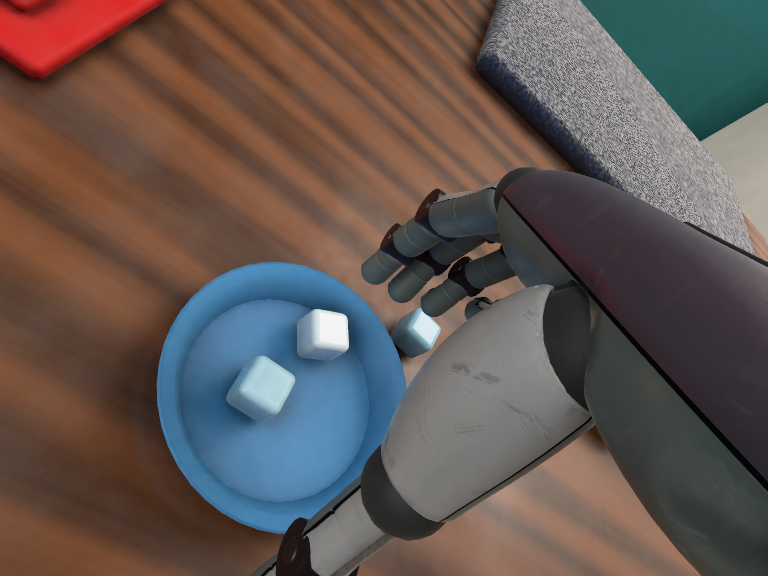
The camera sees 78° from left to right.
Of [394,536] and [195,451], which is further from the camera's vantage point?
[195,451]

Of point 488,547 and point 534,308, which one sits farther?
point 488,547

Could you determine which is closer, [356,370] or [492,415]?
[492,415]

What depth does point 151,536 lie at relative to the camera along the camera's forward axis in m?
0.203

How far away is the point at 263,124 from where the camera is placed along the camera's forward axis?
13.28 inches

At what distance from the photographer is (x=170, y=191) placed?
0.273 metres

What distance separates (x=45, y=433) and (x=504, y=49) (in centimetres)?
59.7

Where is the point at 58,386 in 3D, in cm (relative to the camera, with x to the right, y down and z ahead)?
(-14.1, 4.3, 20.5)

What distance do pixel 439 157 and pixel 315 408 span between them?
0.937ft

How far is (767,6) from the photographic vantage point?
2.848 metres

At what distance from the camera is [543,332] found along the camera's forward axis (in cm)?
8.2

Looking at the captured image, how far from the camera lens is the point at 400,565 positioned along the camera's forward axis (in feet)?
0.868

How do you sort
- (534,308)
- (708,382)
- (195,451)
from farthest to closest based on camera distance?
(195,451) > (534,308) > (708,382)

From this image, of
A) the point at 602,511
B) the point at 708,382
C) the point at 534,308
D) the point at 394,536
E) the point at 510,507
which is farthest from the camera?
the point at 602,511

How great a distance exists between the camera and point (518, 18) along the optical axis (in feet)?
2.153

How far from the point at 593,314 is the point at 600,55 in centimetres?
93.5

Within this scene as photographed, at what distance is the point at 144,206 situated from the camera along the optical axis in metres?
0.260

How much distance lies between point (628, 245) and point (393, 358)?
0.219 metres

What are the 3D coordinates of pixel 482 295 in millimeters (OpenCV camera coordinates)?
(85, 7, 409)

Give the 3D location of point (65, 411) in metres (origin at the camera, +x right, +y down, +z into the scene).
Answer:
(-0.137, 0.053, 0.203)

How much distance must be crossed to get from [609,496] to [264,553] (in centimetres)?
30.8

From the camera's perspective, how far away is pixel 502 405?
0.082 m

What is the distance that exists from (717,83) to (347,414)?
13.176ft
